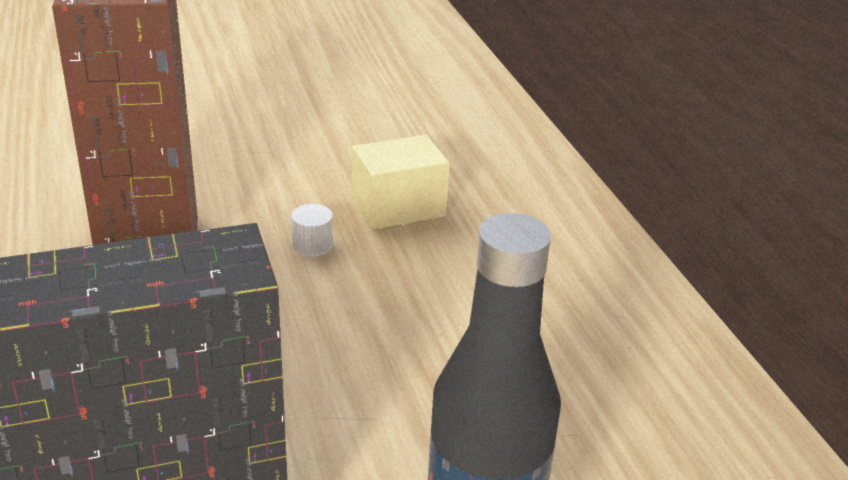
the box at 128,115 camera range: 70.9 cm
the surface at 631,2 distance from lens: 307.8 cm
depth gap the cap at 312,230 vs the bottle at 499,366: 34.3 cm
depth reading for the surface at 490,1: 303.8 cm
Euclidean distance the bottle at 499,366 to the cap at 312,230: 36.8 cm
camera range to the surface at 244,466: 52.0 cm
the surface at 279,158 or the surface at 60,279 nearer camera: the surface at 60,279
